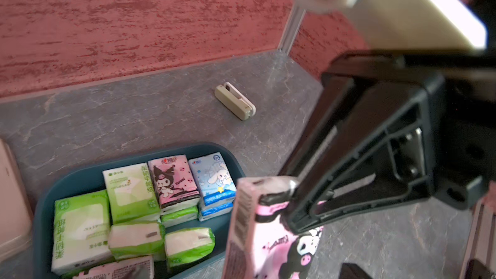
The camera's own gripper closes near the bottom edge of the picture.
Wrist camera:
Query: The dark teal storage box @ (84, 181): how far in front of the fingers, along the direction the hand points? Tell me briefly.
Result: About 0.167 m, forward only.
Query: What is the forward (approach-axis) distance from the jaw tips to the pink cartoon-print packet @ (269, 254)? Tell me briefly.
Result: Roughly 0.014 m ahead of the tips.
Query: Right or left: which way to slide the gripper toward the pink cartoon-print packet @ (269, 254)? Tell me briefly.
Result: The pink cartoon-print packet @ (269, 254)? right.
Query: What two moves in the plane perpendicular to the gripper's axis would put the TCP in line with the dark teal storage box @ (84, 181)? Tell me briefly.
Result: Move 0.206 m left and 0.063 m down.
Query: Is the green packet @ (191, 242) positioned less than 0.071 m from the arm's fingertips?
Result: no
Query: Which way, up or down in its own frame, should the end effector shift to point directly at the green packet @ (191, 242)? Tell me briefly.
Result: It's down in the gripper's frame.
